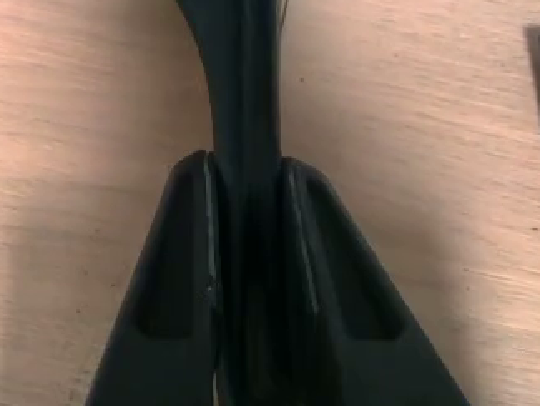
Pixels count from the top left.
1. Of the point at (22, 260) and the point at (446, 177), which sits deeper in the scene?
the point at (446, 177)
2. Who is nearer to the camera, the point at (25, 403) or the point at (524, 168)?
the point at (25, 403)
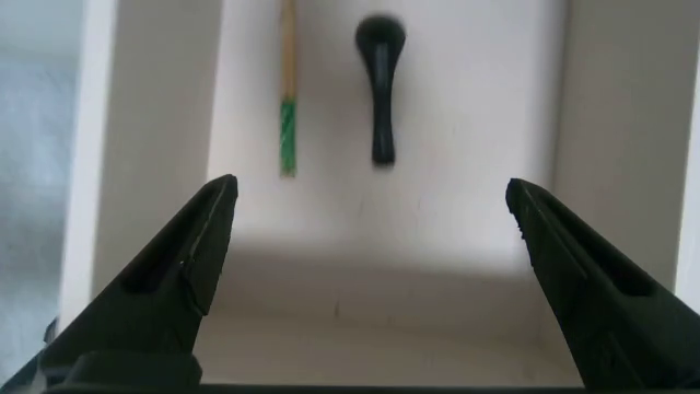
3. Of the point at (278, 103) and the point at (350, 352), which sits deeper in the scene?
the point at (278, 103)
